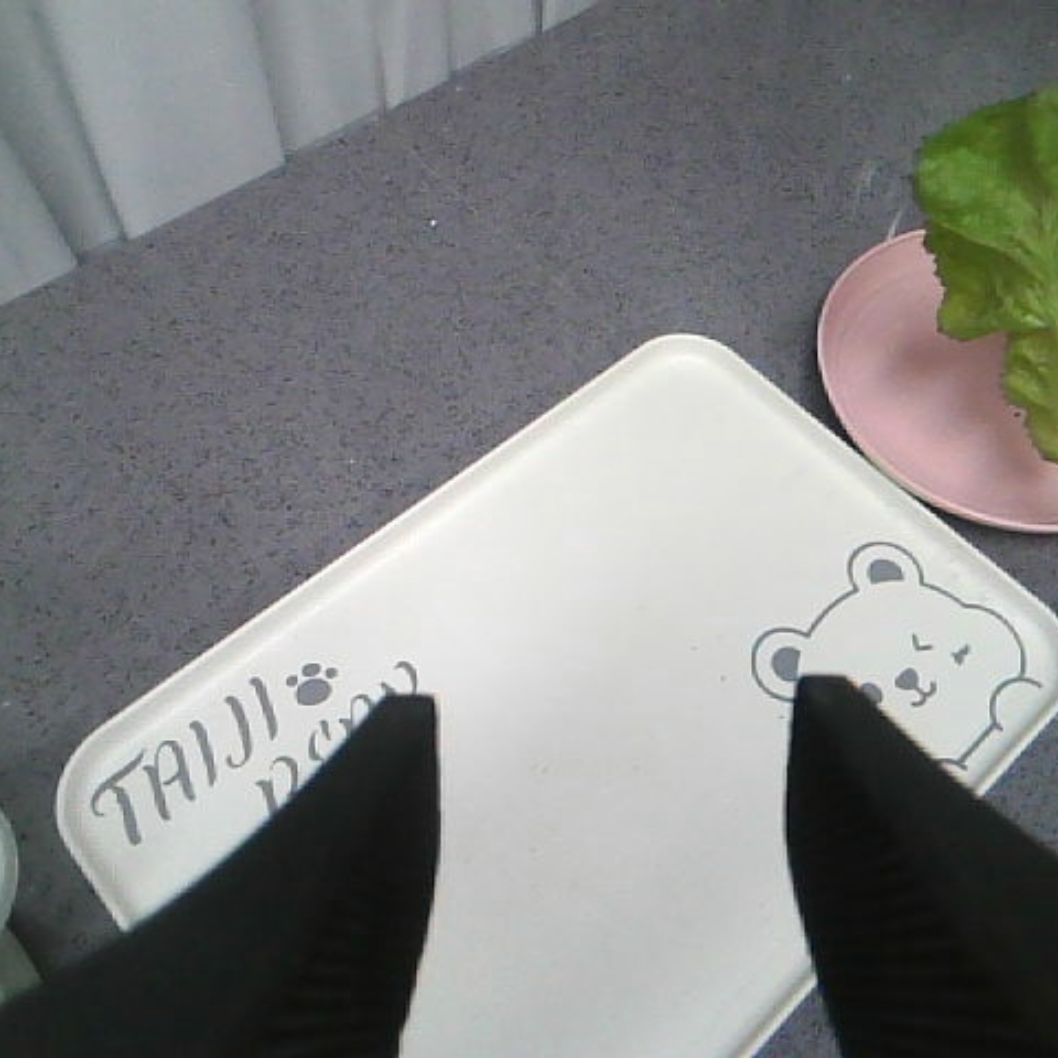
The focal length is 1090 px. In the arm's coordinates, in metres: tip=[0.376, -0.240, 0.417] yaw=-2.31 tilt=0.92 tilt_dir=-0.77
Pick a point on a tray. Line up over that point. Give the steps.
Tray: pixel (611, 600)
Spot straight below the gripper: (538, 1031)
Offset right in the image: about 0.027 m
Offset up in the image: about 0.177 m
Image right, in the arm's axes = (cos(yaw), sin(yaw)) = (cos(-2.31), sin(-2.31)) = (-0.674, -0.739)
Image up, in the arm's axes = (-sin(yaw), cos(yaw)) = (0.739, -0.674)
Move = offset right * image right + offset up * image up = 0.027 * (-0.674, -0.739) + 0.177 * (0.739, -0.674) = (0.113, -0.139) m
Goal = tip + move = (0.376, -0.240) + (0.113, -0.139) = (0.489, -0.379) m
Distance to move = sqrt(0.113^2 + (-0.139)^2) = 0.179 m
Lined up before moving (within 0.02 m)? 0.179 >= 0.02, so no
